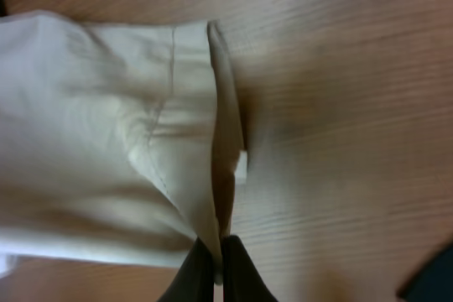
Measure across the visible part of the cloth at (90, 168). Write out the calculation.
Physical size ≈ 23.3 cm
Opposite edges: (84, 259), (100, 24)
Size in the image = √((100 - 84)² + (259 - 24)²) = 236 px
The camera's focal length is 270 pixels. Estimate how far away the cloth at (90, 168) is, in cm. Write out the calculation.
Depth = focal length · physical size / size in the image = 270 · 23.3 / 236 = 26.7 cm
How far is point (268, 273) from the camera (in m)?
0.295
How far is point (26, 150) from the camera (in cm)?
27.7
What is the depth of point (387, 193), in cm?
24.0
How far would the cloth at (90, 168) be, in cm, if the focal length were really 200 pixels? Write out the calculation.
Depth = focal length · physical size / size in the image = 200 · 23.3 / 236 = 19.7 cm
